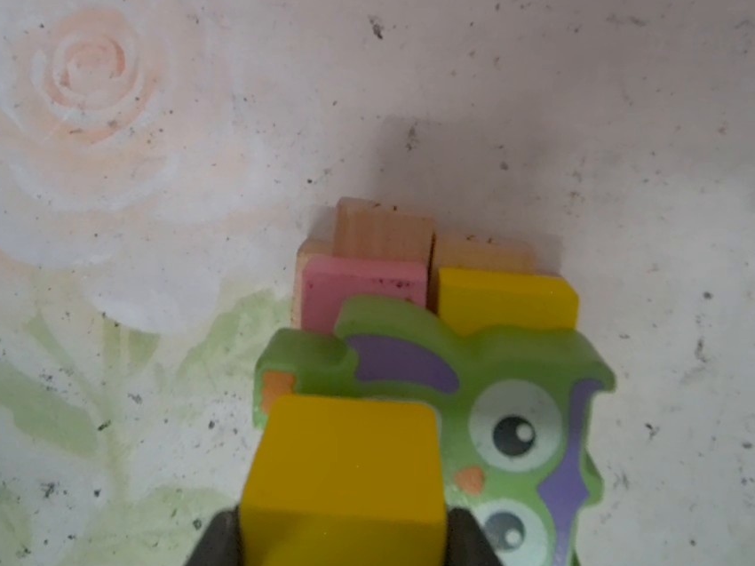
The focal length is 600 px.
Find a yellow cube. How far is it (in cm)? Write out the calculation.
Pixel: (342, 509)
Opposite edges: (243, 541), (443, 555)
Size in pixels = sqrt((443 - 243)^2 + (555 - 541)^2) = 200 px
Real size: about 2.9 cm
Distance from the camera = focal length * real size / size in pixels = 600 * 2.9 / 200 = 8.7 cm
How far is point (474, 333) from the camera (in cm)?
13.0
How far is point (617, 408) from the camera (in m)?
0.175
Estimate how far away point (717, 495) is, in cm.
17.5
